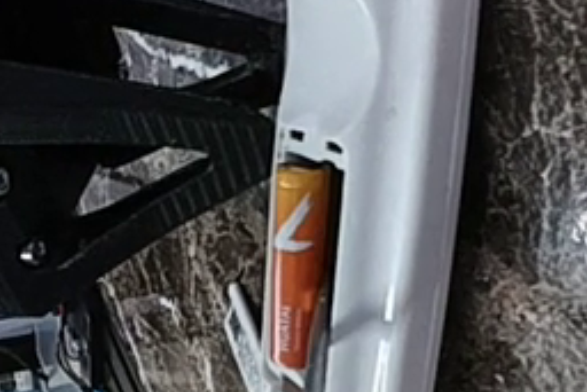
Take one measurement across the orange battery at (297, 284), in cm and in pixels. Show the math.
True span ≈ 4.3 cm
Endpoints: (294, 372), (303, 163)
Apparent span = sqrt((303 - 294)^2 + (372 - 163)^2) = 209 px
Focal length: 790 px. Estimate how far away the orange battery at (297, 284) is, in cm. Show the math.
Depth = focal length * true span / apparent span = 790 * 4.3 / 209 = 16.3 cm
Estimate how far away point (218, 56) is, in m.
0.263
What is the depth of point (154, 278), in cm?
36.3
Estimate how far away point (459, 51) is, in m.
0.134
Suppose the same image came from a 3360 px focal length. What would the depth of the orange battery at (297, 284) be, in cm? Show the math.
Depth = focal length * true span / apparent span = 3360 * 4.3 / 209 = 69.1 cm
